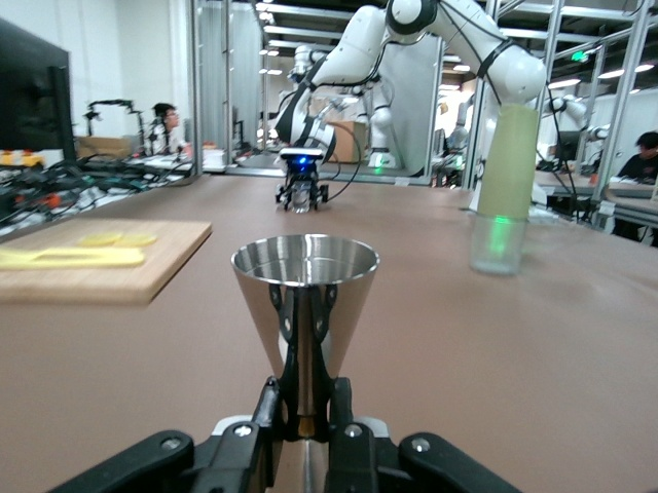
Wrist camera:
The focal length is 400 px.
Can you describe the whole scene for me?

A gripper holds a shiny metal cup over a brown table, with a wooden board on the left and a clear glass below a pale green cylinder on the right. A white and black robot arm reaches over the far side of the table. Behind it is a bright lab with metal frames, more robot arms, cables and a monitor.

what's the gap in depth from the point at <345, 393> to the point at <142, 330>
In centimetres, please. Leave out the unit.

20.9

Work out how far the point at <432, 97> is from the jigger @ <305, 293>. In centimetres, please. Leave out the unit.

248.3

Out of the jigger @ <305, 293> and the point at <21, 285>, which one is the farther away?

point at <21, 285>

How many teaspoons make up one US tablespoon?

Three teaspoons

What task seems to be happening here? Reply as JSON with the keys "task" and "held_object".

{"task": "preparing a drink", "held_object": "metal jigger"}

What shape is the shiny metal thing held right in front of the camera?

It flares out like a cone toward a wide round rim and narrows to a waist lower down.

